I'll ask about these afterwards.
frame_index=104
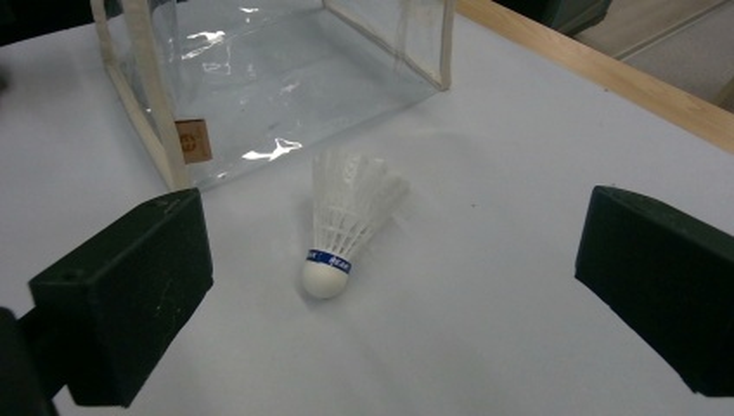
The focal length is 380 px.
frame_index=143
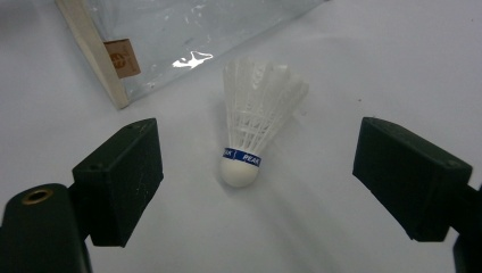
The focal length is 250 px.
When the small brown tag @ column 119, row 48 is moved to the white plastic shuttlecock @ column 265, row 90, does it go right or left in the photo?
right
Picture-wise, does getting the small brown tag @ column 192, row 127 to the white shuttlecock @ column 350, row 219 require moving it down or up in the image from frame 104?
down
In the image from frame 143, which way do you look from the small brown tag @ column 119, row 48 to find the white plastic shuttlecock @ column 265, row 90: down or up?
down
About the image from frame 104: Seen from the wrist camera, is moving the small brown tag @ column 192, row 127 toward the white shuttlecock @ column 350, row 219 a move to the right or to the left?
right
